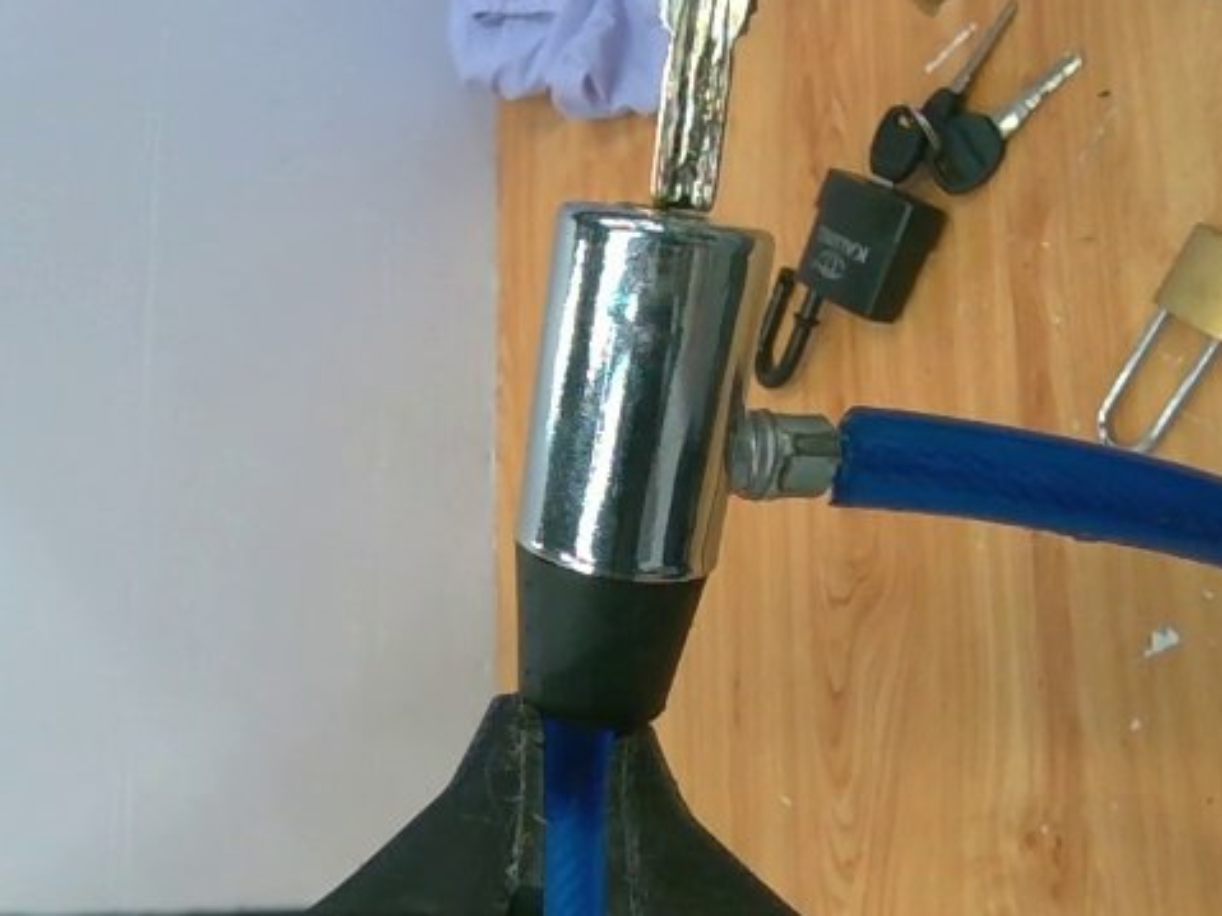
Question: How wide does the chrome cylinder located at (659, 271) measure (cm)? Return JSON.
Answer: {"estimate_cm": 2.3}

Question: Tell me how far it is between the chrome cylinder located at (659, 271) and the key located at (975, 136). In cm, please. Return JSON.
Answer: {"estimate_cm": 36.3}

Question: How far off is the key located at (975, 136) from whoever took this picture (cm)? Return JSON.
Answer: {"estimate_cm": 41.6}

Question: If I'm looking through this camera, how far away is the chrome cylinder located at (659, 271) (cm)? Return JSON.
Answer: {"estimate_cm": 11.3}

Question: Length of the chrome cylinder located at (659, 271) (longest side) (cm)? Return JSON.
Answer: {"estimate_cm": 3.9}

